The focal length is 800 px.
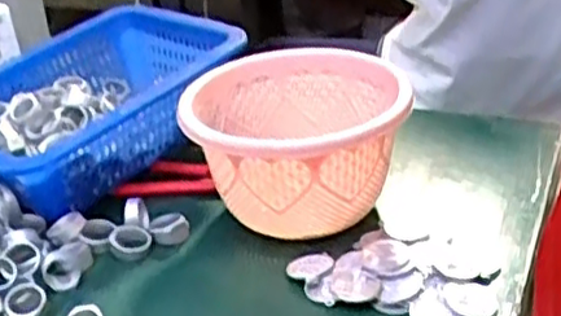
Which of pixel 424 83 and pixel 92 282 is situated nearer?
pixel 92 282

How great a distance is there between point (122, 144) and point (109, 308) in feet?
0.424

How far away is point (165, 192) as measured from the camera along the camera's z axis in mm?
581

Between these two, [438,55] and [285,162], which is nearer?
[285,162]

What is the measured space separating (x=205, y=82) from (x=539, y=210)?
23.6cm

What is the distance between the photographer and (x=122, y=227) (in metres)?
0.532

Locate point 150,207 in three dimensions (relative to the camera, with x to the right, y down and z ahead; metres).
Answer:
(-0.093, 0.036, 0.578)

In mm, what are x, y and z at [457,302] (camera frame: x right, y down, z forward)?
(102, 83, 460)

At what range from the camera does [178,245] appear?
1.738 ft

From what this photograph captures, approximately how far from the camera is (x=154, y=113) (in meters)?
0.567

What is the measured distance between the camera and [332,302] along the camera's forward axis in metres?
0.463

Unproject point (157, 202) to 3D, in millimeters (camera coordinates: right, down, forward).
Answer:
(-89, 32, 579)

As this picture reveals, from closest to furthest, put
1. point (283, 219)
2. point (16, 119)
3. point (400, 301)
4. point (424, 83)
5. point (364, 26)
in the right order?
point (400, 301), point (283, 219), point (16, 119), point (424, 83), point (364, 26)

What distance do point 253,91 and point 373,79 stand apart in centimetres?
8.8

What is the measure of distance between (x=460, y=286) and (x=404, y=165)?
0.150 meters

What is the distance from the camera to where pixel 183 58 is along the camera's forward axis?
654mm

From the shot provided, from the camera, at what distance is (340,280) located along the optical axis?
0.473m

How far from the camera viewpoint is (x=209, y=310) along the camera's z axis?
1.556 feet

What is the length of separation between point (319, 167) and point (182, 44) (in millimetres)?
228

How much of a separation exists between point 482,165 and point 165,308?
0.869ft

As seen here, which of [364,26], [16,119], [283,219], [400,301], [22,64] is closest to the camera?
[400,301]

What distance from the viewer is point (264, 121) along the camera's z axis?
58.6cm
